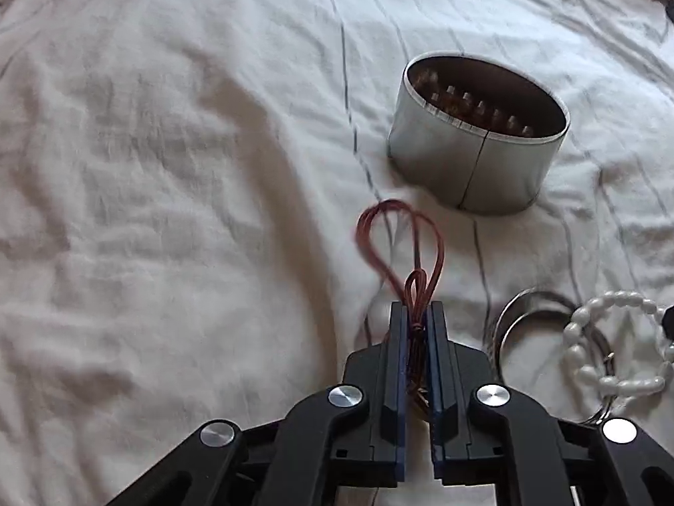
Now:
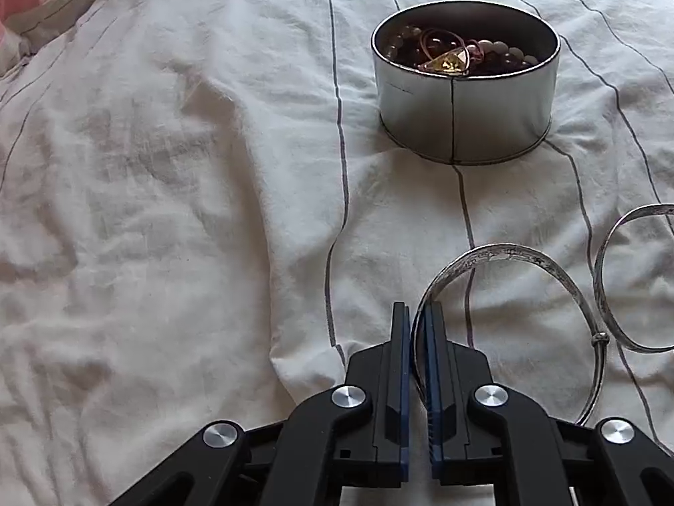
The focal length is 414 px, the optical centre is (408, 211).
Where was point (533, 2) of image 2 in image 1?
[525, 68]
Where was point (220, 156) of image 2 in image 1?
[242, 160]
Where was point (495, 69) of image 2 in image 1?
[510, 132]
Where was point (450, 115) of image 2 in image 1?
[471, 167]
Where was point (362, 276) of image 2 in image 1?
hidden
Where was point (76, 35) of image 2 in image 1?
out of view
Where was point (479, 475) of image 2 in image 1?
on the gripper
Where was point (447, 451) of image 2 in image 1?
on the gripper
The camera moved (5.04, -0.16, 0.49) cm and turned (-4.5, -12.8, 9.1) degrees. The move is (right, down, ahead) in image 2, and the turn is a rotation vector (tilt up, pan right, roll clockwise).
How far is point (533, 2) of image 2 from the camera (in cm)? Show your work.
Match in image 1: (525, 68)
Lens distortion: too large to triangulate
Depth by eye ≈ 30.4 cm
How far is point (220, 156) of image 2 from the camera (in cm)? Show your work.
Match in image 1: (242, 160)
Lens distortion: too large to triangulate
Depth by eye ≈ 17.2 cm
